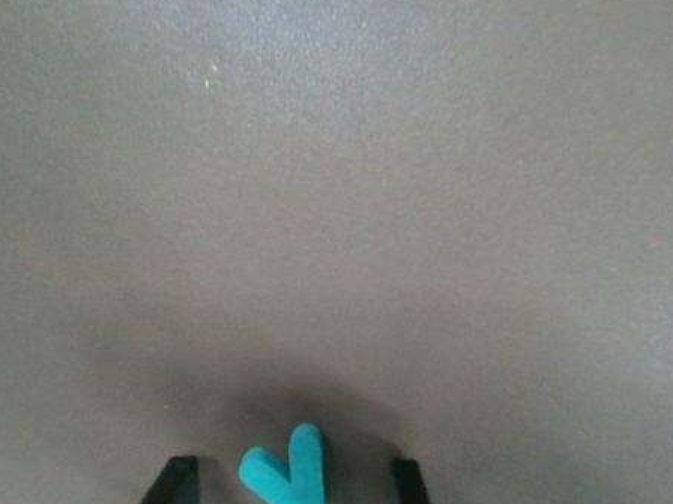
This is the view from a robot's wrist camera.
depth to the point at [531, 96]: 148 mm
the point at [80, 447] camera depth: 161 mm
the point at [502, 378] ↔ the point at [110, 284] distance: 108 mm
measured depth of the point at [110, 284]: 157 mm
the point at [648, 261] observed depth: 148 mm
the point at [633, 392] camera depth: 150 mm
